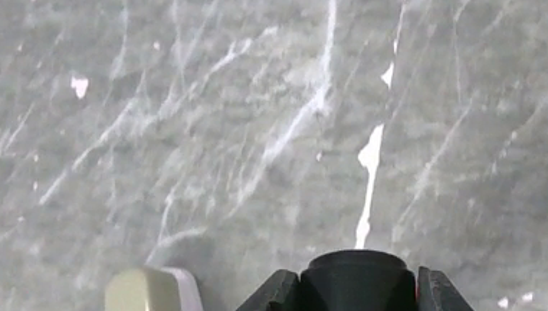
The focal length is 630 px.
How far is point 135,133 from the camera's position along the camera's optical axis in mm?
356

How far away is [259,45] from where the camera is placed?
1.082 feet

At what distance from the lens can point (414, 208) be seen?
280 mm

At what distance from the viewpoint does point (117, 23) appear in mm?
373

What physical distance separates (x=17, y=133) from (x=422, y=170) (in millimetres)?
243

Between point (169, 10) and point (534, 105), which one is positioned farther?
point (169, 10)

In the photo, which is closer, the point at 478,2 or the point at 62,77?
the point at 478,2

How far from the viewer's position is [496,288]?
25.7 centimetres

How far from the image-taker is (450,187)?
0.27 metres

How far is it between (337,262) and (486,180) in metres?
0.16

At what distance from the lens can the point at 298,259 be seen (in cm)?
30.2

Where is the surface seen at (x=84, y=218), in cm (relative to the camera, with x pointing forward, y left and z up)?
(36.4, 10.2, -3.5)

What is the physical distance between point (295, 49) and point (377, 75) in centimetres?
4.6

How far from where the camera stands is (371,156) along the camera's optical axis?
0.29 metres

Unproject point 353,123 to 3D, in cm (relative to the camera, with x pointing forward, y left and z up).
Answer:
(30.0, -3.9, 1.5)

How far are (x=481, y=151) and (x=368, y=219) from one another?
0.06m

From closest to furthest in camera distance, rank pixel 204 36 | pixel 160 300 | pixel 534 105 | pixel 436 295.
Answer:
pixel 436 295 → pixel 534 105 → pixel 160 300 → pixel 204 36

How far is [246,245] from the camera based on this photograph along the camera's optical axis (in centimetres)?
31.6

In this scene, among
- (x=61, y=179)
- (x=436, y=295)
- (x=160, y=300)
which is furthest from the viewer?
(x=61, y=179)

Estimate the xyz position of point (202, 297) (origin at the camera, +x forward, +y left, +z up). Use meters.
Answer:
(0.323, 0.035, -0.072)

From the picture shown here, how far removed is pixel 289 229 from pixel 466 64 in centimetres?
11.5

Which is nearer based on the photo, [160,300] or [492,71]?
[492,71]

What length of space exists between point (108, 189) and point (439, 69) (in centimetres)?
19.0
